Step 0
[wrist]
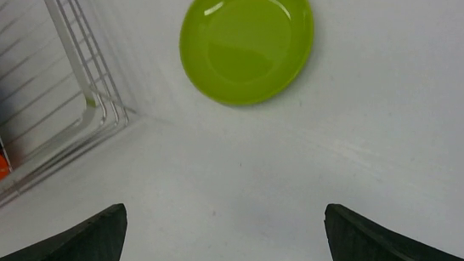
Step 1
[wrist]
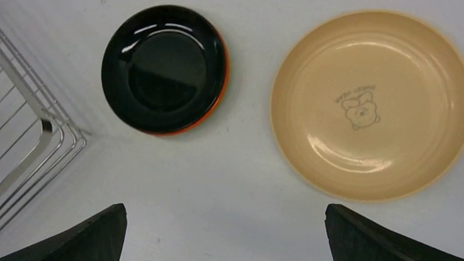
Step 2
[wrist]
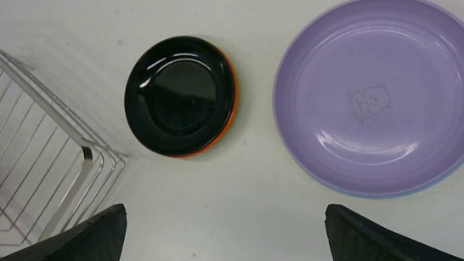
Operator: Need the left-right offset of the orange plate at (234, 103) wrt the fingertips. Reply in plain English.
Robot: Probably 1.1 centimetres to the right.
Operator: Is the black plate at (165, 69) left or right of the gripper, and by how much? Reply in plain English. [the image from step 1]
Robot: I'd say 7.0 centimetres to the left.
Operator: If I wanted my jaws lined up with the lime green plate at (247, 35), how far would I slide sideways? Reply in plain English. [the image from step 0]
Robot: 2.5 centimetres to the right, approximately.
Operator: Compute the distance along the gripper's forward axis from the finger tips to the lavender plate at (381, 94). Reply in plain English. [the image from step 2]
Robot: Close to 20.0 centimetres.
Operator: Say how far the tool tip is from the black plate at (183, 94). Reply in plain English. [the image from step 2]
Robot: 29.9 centimetres away.
